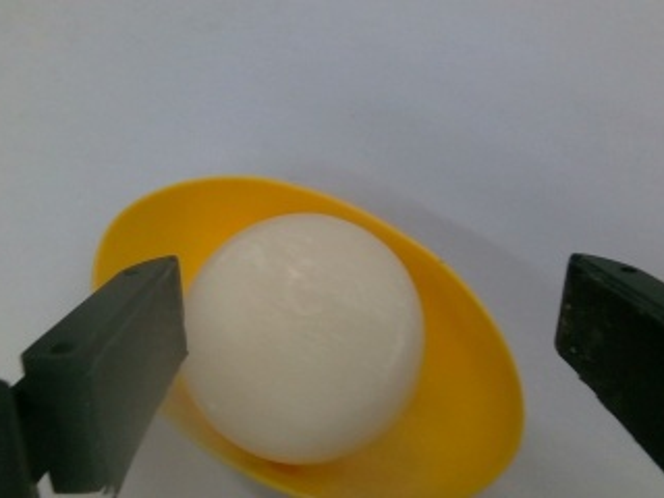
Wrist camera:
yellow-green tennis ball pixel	Not visible.
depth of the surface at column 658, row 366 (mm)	70
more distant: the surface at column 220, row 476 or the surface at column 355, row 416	surface at column 220, row 476
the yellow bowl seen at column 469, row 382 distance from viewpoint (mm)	121
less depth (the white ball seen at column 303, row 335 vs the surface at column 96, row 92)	white ball seen at column 303, row 335
